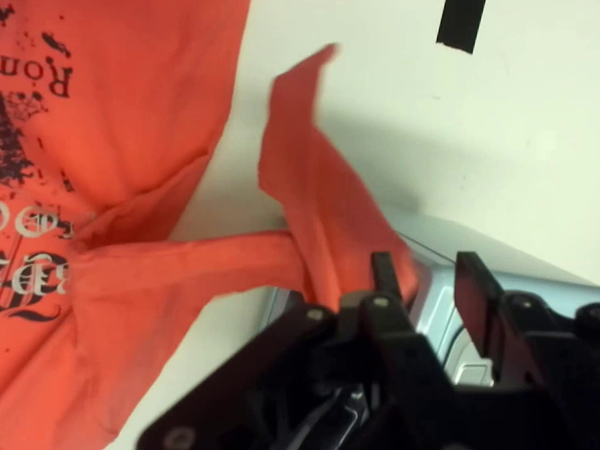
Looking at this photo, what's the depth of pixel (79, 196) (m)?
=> About 0.331 m.
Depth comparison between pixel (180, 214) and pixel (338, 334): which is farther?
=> Pixel (180, 214).
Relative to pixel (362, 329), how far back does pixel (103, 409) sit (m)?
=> About 0.264 m.
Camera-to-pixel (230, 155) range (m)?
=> About 0.373 m.
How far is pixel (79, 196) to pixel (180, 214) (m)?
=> About 0.071 m.
